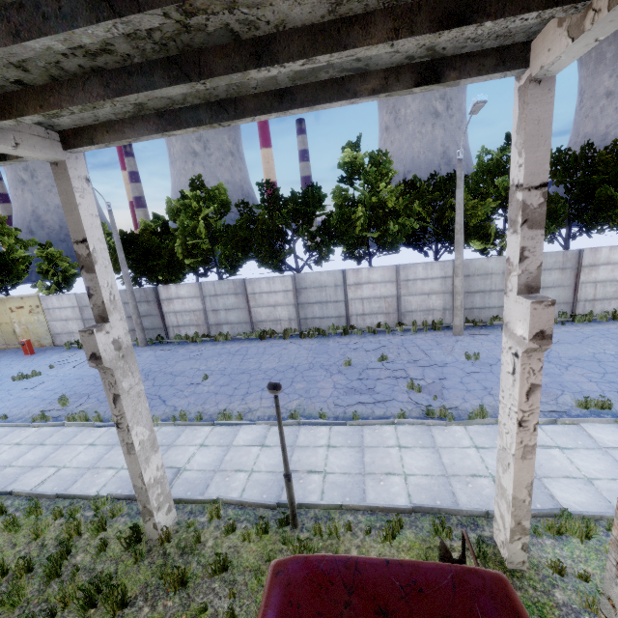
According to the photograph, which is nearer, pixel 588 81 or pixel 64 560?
pixel 64 560

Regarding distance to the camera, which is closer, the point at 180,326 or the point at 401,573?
the point at 401,573

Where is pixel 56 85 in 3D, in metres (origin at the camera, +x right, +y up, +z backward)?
(-2.97, 2.63, -3.63)

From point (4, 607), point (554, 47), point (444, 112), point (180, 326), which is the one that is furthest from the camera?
point (444, 112)

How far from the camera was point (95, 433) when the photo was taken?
11.0 metres

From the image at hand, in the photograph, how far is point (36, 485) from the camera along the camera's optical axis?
8625 millimetres

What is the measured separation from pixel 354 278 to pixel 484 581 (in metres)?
16.4

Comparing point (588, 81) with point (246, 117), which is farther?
point (588, 81)

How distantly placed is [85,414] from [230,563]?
8968mm

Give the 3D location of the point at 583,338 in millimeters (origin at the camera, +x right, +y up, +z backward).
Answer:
(12634, -1354, -14211)

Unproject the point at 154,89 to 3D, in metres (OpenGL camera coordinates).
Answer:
(-1.74, 2.48, -3.48)

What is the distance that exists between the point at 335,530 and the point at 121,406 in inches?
193

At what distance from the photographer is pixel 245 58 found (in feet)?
10.7

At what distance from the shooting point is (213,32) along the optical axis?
3.10 meters

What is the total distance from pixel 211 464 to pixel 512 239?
8953mm

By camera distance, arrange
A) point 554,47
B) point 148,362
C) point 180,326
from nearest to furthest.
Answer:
point 554,47 → point 148,362 → point 180,326

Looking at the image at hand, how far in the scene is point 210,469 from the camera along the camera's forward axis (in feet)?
28.1

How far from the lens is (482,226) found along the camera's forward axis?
62.7 feet

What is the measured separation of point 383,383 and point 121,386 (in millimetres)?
9202

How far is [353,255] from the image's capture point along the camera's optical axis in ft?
69.6

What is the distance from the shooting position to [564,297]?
54.4 ft

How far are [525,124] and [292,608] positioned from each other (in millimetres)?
5543

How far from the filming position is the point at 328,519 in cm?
673
